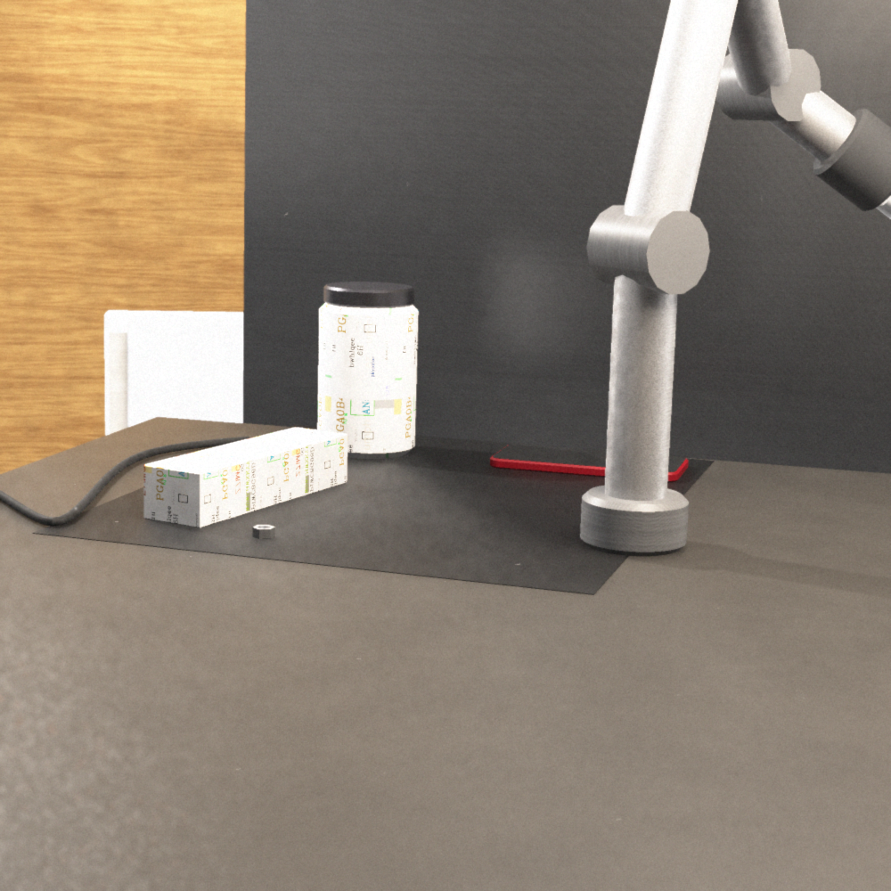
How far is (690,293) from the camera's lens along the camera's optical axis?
1722 mm

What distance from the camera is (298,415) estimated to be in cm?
185.4

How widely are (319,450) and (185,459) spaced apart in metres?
0.121

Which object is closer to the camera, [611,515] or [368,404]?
[611,515]

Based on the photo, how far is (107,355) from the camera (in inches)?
105.11

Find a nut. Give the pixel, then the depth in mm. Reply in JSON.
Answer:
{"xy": [264, 531], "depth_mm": 1175}

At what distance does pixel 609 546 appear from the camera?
3.805 feet

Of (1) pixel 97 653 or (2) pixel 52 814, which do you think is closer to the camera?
(2) pixel 52 814

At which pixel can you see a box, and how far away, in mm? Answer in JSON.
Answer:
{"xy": [243, 477], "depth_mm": 1239}

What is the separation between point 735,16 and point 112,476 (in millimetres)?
570

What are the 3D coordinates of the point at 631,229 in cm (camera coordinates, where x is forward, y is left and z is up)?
(113.1, -11.9, 13.9)

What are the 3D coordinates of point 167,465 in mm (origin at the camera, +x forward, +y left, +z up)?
(1215, 192, -14)

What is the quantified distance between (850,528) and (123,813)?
0.692 metres

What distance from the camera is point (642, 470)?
116.0 cm

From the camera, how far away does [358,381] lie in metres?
1.440

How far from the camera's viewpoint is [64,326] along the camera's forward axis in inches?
173.58

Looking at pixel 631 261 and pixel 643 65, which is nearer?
pixel 631 261

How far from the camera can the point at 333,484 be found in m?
1.344

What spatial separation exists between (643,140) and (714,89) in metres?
0.055
